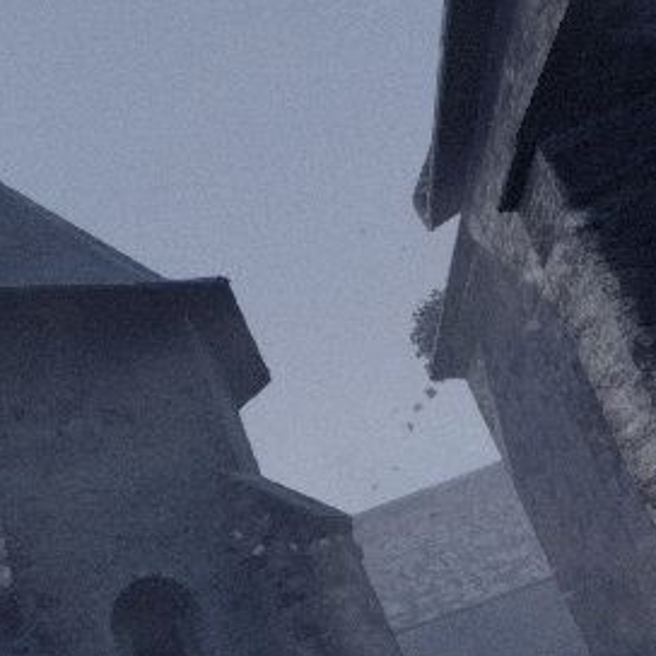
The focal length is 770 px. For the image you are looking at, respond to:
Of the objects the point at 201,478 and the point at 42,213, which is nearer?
the point at 201,478

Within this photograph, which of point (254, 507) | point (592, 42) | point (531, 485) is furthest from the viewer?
point (531, 485)

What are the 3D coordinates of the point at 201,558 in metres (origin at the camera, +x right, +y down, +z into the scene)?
(-1.39, 2.52, 8.04)

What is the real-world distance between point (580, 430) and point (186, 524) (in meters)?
4.20

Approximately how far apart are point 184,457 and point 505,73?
4.85m

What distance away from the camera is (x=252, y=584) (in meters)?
8.15

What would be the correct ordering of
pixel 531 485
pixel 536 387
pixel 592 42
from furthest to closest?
1. pixel 531 485
2. pixel 536 387
3. pixel 592 42

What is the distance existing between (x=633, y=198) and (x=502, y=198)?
0.79m

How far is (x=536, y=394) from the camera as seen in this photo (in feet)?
37.1

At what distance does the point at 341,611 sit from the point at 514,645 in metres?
26.1

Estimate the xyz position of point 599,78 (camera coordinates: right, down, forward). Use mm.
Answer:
(1319, -1179, 4455)

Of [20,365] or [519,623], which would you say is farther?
[519,623]

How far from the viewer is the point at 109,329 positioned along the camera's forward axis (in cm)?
906

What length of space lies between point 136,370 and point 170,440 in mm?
940

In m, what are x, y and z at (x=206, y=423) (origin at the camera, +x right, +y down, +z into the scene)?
(-1.47, 1.16, 9.07)

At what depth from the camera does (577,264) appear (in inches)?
168

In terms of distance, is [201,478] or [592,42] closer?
[592,42]

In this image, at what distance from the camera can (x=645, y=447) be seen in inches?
159

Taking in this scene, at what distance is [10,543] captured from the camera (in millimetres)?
6864

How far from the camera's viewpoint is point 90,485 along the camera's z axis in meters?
7.81

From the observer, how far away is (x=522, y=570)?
1266 inches

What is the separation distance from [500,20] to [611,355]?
12.1 feet

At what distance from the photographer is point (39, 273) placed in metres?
9.29
